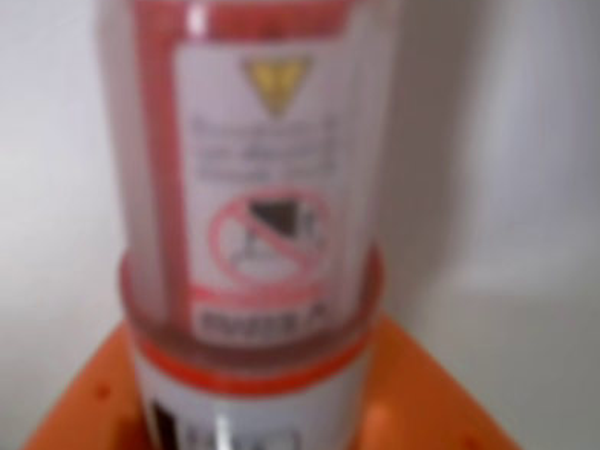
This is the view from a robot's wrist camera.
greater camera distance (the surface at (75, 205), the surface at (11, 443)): surface at (11, 443)
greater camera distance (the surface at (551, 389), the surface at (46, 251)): surface at (551, 389)
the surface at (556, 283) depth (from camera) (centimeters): 8.6
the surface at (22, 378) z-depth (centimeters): 8.2
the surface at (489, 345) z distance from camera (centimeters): 9.1
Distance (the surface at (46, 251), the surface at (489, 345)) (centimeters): 7.0
